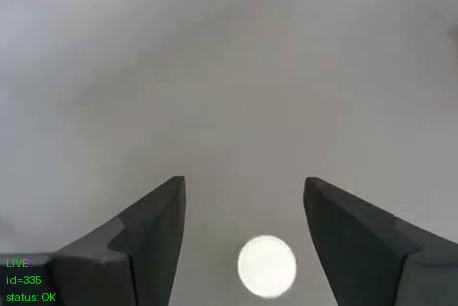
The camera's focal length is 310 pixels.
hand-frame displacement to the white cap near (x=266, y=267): right: 1 cm / down: 5 cm / forward: 1 cm
